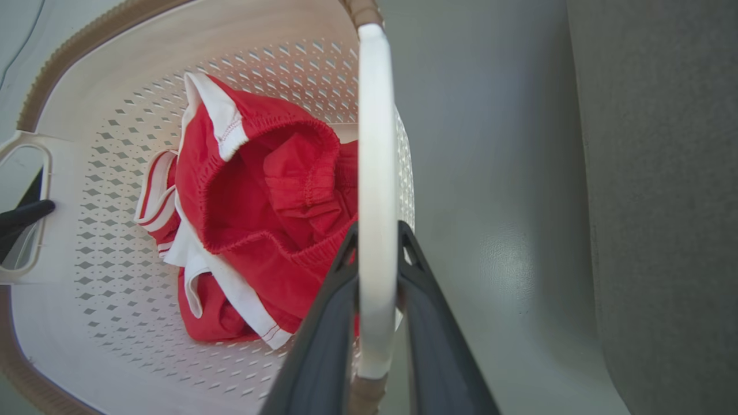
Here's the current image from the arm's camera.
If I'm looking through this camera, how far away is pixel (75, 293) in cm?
21.2 cm.

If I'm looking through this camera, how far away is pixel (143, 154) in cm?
25.5 cm.

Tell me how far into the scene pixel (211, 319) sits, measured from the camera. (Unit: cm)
21.4 cm.

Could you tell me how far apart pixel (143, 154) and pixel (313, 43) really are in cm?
19.7 cm.

